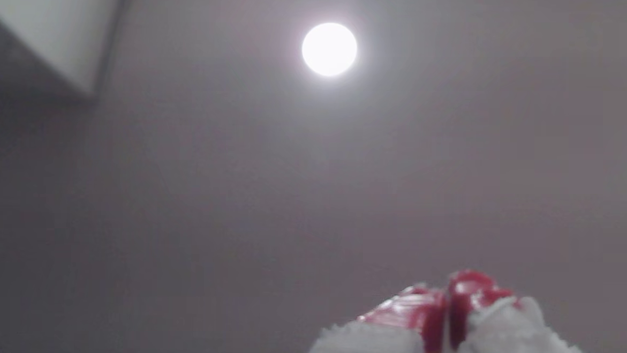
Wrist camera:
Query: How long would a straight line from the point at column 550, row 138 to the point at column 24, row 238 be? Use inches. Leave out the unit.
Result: 31.0
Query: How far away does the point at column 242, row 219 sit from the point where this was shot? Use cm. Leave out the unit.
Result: 88.3
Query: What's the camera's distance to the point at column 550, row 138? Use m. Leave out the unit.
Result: 0.882
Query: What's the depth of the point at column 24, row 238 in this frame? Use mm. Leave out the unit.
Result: 898
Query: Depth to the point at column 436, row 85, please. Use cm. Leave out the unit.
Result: 90.1
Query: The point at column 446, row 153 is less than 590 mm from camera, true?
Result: no
